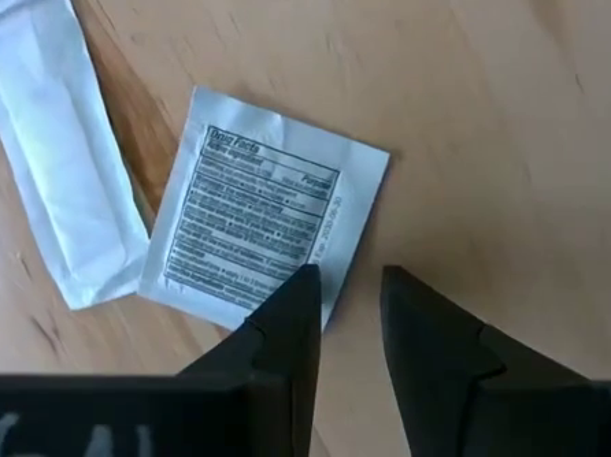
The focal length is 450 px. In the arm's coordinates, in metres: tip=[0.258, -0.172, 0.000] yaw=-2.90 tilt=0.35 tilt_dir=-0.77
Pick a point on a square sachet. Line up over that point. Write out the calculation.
Square sachet: at (262, 216)
Going straight down, the gripper lands at: (356, 292)
Error right in the image ≈ -0.023 m
Error up in the image ≈ 0.018 m
Image right, in the arm's axes = (cos(yaw), sin(yaw)) = (cos(-2.90), sin(-2.90)) = (-0.971, -0.239)
Image up, in the arm's axes = (-sin(yaw), cos(yaw)) = (0.239, -0.971)
Move = error right * image right + error up * image up = -0.023 * (-0.971, -0.239) + 0.018 * (0.239, -0.971) = (0.027, -0.012) m
New position = tip + move = (0.258, -0.172) + (0.027, -0.012) = (0.285, -0.184) m
Length of the move = sqrt(0.027^2 + (-0.012)^2) = 0.030 m
Lined up before moving (within 0.02 m)? 0.030 >= 0.02, so no
